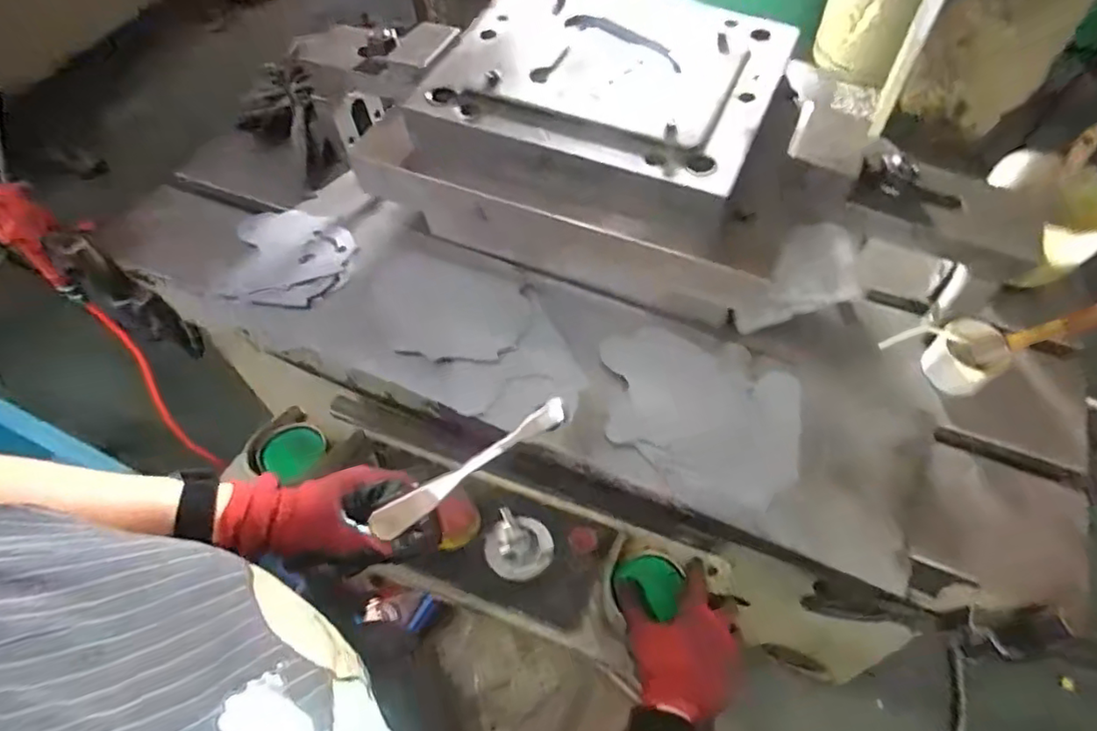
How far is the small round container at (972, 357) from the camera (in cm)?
62.1
